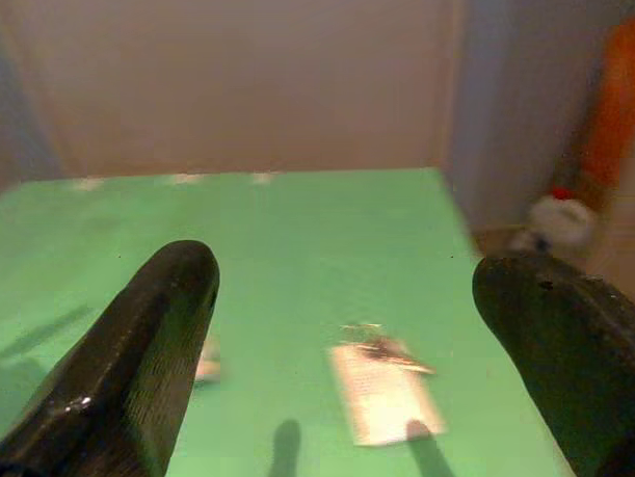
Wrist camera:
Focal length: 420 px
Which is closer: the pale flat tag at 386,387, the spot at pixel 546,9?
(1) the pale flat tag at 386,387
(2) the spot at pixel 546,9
(1) the pale flat tag at 386,387
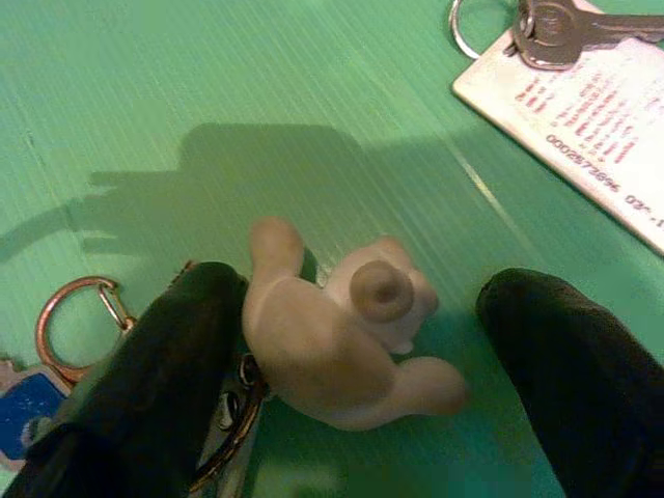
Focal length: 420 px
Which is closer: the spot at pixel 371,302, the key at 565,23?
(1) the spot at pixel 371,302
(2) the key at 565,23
(1) the spot at pixel 371,302
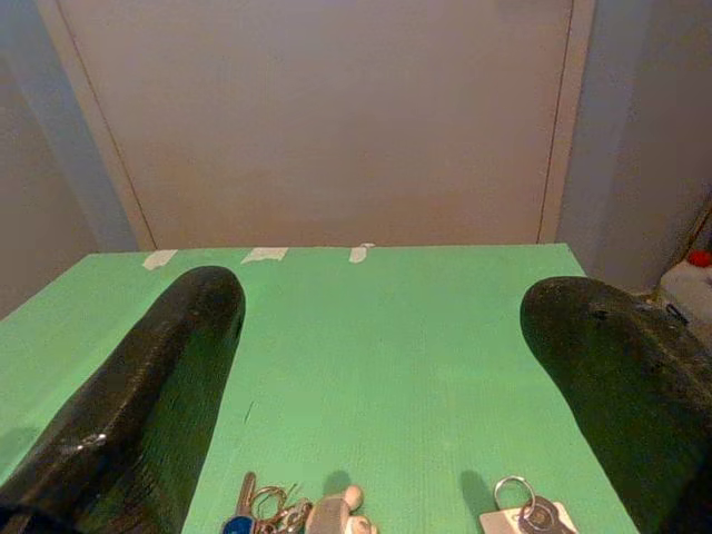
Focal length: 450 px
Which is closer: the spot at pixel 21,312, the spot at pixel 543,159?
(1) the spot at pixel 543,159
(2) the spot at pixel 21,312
(2) the spot at pixel 21,312
